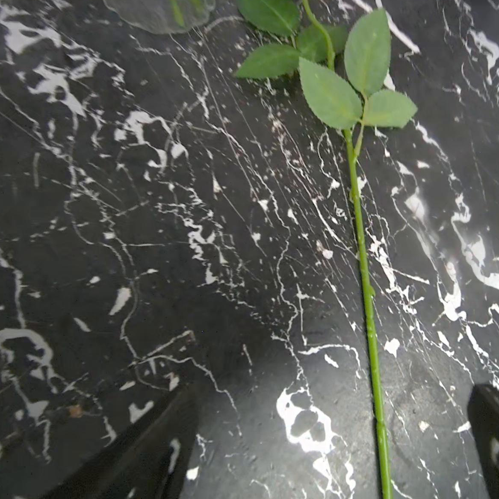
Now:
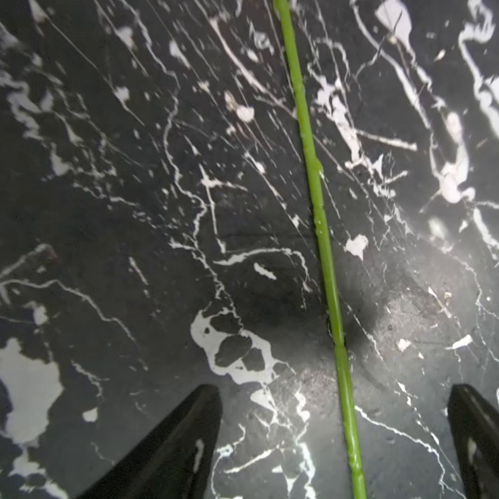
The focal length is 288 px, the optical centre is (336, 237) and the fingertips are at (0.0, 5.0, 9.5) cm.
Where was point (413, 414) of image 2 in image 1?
[432, 489]
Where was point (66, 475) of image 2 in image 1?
out of view
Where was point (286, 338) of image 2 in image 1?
[342, 415]
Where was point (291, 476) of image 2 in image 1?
out of view
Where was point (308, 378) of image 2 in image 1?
[355, 450]
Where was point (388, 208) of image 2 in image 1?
[412, 321]
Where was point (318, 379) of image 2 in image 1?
[363, 452]
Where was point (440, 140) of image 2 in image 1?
[443, 279]
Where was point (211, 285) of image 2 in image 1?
[294, 369]
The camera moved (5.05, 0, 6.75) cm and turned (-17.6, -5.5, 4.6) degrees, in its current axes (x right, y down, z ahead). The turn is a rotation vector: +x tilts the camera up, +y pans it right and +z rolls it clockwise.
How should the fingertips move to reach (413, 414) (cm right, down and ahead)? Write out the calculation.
Same point in image 1: (432, 489)
Lens distortion: small, but non-square pixels can throw off triangulation
Depth by eye ≈ 14.3 cm
Right of the camera ≈ 3.8 cm
Down from the camera ≈ 8.3 cm
From the fingertips = (right, down, depth) - fingertips = (3.8, 8.3, 14.3) - (0.0, 5.0, 9.5) = (3.8, 3.3, 4.8) cm
Between the fingers? no
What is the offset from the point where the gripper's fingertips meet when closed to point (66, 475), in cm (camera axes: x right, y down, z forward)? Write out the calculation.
Same point in image 1: out of view, so can't triangulate
Depth by eye ≈ 12.1 cm
Right of the camera ≈ -11.4 cm
Down from the camera ≈ 9.4 cm
From the fingertips = (right, down, depth) - fingertips = (-11.4, 9.4, 12.1) - (0.0, 5.0, 9.5) = (-11.4, 4.4, 2.6) cm
Between the fingers? no
